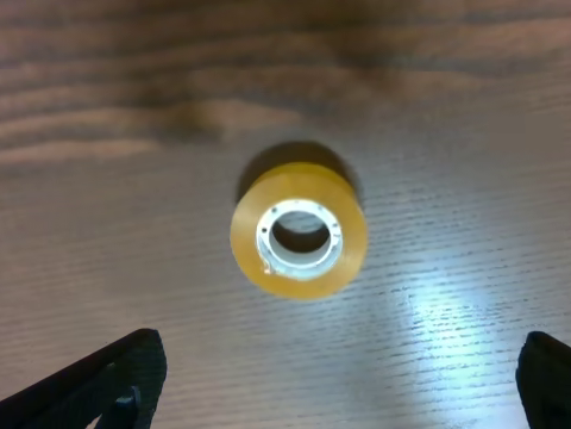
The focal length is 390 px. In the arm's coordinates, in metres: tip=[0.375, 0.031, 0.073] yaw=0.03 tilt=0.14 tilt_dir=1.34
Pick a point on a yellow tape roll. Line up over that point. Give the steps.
Yellow tape roll: at (297, 234)
Where the gripper would land: (330, 246)
Gap right in the picture ≈ -0.014 m
Gap up in the picture ≈ -0.002 m
Picture right, in the arm's axes = (cos(yaw), sin(yaw)) = (cos(0.03), sin(0.03)) = (1.000, 0.030)
Picture up, in the arm's axes = (-sin(yaw), cos(yaw)) = (-0.030, 1.000)
Move = gap right * picture right + gap up * picture up = -0.014 * (1.000, 0.030) + (-0.002) * (-0.030, 1.000) = (-0.014, -0.002) m
Goal = tip + move = (0.375, 0.031) + (-0.014, -0.002) = (0.361, 0.029) m
Distance to move = sqrt((-0.014)^2 + (-0.002)^2) = 0.014 m
Lined up already (within 0.02 m)? 0.014 < 0.02, so yes
